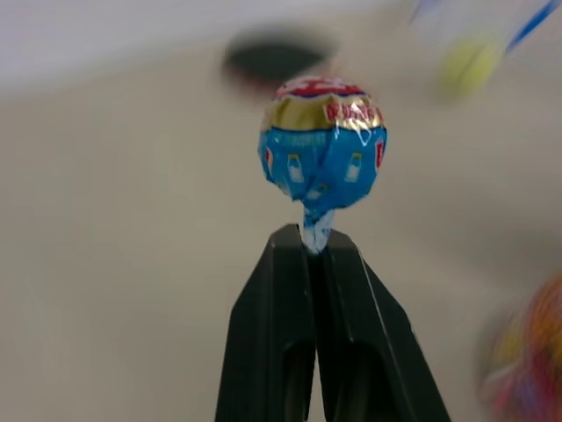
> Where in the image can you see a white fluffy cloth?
No white fluffy cloth in view
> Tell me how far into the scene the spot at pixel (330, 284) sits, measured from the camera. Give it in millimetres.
Approximately 69 mm
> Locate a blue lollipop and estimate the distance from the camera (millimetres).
(324, 149), 72 mm
